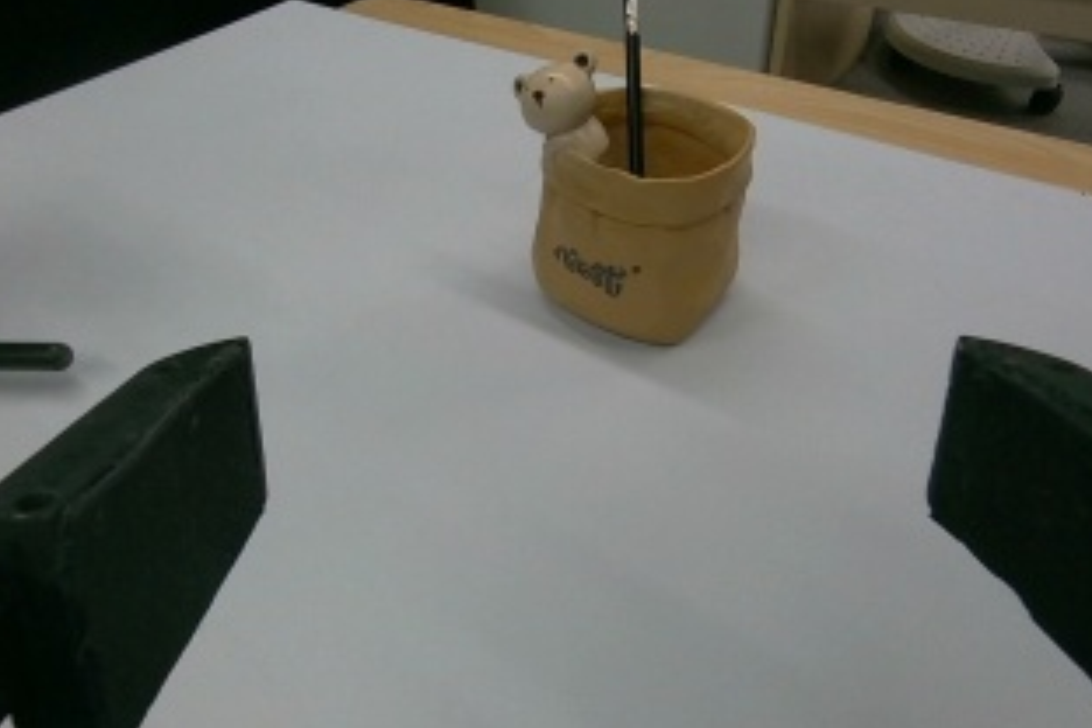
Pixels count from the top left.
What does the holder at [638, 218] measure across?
About 7.3 centimeters

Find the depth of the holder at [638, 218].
About 26.5 centimeters

